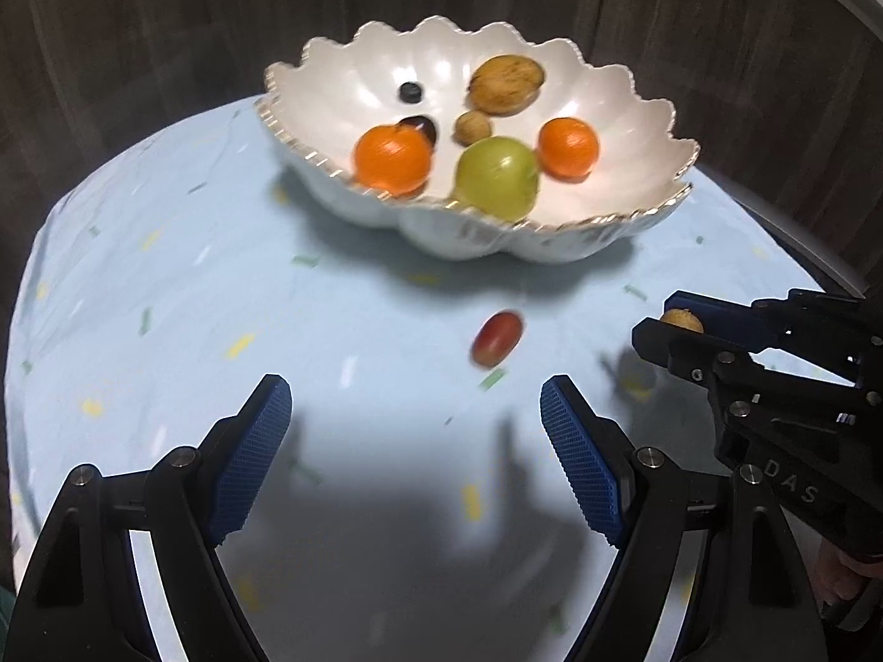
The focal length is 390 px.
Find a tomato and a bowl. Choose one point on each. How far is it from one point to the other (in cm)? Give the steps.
Tomato: at (497, 339), depth ~ 16.6 cm
Bowl: at (558, 243), depth ~ 15.1 cm
Offset in the image plane ~ 4.7 cm
Depth offset = 16.6 - 15.1 = 1.5 cm
Total distance = sqrt(offset in the image plane**2 + depth offset**2) = sqrt(4.7**2 + 1.5**2) = 4.9 cm
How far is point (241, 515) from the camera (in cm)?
7.0
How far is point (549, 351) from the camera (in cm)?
17.5
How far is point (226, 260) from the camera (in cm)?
20.3
